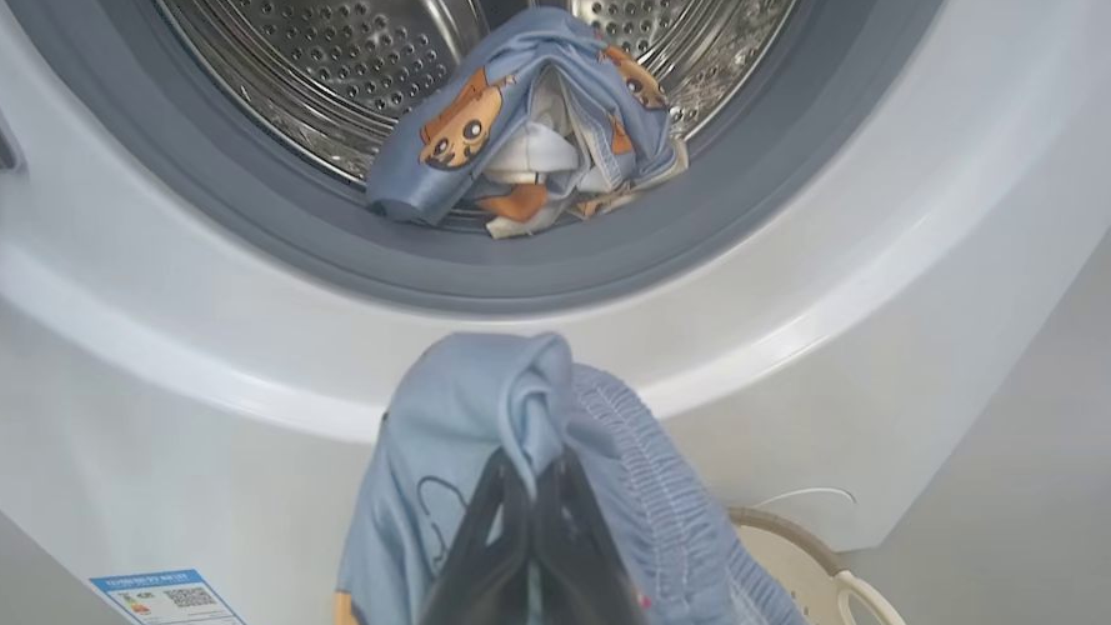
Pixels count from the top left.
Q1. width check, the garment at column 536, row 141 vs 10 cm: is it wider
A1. no

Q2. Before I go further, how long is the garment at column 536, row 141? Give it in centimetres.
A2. 14.7

